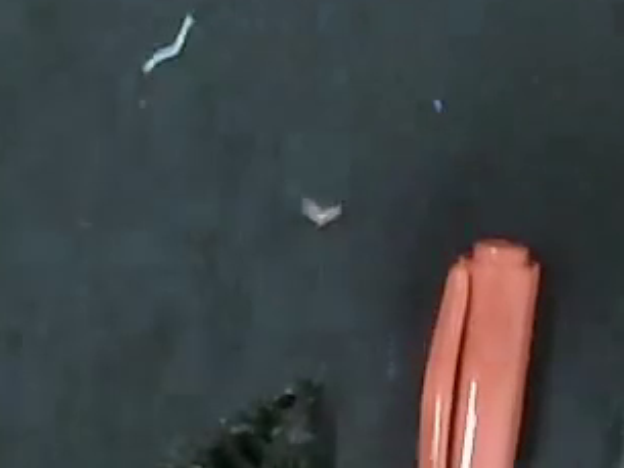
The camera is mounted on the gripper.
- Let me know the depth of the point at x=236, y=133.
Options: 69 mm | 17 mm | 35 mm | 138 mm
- 138 mm
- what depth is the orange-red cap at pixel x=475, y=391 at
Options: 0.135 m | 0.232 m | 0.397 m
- 0.135 m
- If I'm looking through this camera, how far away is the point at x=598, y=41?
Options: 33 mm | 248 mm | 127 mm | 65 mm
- 127 mm
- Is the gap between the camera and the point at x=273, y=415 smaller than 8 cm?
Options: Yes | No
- No
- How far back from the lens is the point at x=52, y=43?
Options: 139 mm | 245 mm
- 139 mm
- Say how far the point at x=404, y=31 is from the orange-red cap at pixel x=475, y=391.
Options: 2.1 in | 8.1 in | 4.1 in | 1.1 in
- 2.1 in
